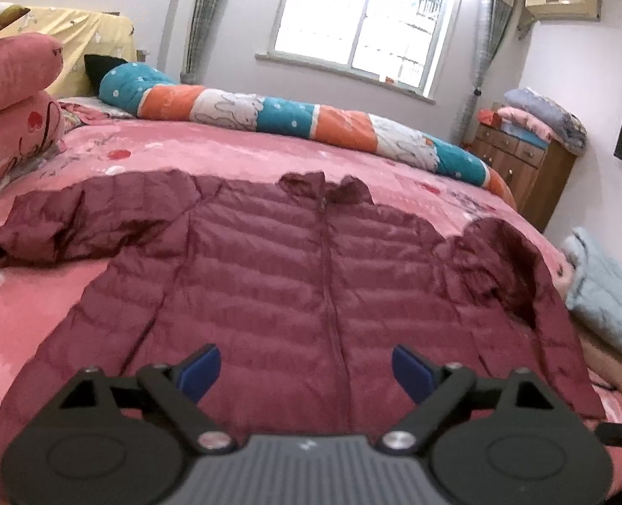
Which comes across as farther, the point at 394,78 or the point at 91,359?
the point at 394,78

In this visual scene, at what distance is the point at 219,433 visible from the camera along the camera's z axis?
0.194 feet

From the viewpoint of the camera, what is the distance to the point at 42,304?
0.228 m

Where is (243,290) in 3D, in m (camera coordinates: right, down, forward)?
(-0.067, 0.037, 0.304)

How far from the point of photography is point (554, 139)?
1.277m

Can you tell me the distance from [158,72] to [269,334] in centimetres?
135.5

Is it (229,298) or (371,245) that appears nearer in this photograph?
(229,298)

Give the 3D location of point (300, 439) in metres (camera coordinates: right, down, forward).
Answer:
(-0.002, 0.039, 0.057)

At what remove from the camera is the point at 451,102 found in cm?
215.4

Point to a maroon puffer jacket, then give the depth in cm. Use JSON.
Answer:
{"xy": [268, 283], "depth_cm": 32.2}

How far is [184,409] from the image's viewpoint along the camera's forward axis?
6.7cm

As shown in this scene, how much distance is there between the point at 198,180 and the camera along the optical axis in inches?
17.84

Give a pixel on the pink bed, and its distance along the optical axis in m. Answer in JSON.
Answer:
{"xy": [226, 157], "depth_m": 0.694}

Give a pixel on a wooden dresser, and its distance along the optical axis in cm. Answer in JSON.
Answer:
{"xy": [523, 170], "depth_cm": 154.9}

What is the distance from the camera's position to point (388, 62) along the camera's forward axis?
2.136 metres

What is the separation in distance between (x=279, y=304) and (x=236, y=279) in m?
0.052

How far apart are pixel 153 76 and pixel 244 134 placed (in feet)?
1.912

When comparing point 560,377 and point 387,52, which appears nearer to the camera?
point 560,377

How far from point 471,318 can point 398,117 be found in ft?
7.447

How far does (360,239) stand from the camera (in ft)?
1.437
